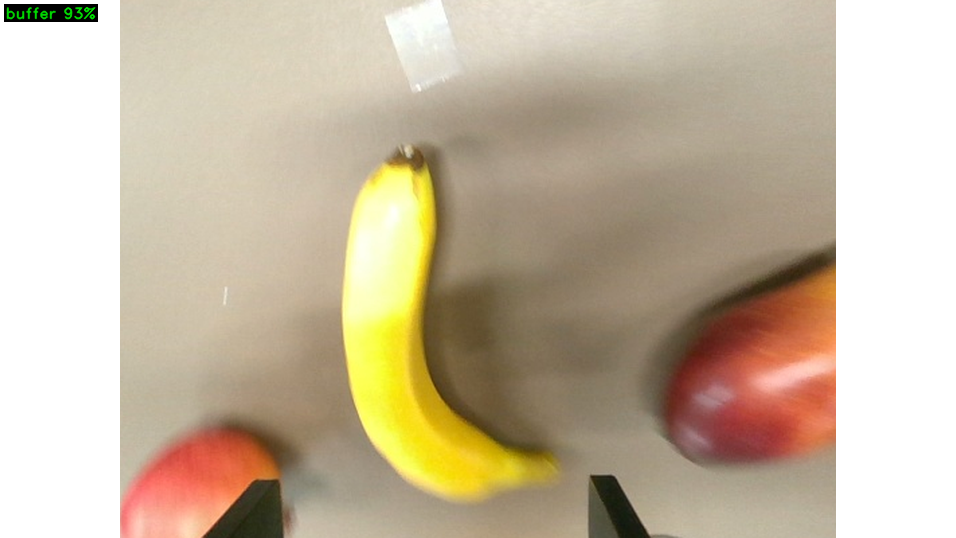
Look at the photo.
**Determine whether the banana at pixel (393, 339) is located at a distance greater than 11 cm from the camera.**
yes

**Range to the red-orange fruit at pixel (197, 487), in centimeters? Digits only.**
25.9

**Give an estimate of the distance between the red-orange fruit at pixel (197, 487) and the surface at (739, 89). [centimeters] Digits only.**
31.1

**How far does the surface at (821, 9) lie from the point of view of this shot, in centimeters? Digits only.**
19.4

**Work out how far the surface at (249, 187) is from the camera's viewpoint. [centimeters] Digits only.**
23.9

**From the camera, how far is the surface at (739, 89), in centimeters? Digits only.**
20.6

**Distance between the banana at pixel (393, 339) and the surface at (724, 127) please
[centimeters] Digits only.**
16.1

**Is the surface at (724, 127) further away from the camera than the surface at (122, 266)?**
no

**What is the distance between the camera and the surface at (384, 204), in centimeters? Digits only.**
20.8

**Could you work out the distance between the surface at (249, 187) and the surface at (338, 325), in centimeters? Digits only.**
7.8

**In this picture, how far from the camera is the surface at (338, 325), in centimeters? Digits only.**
26.5

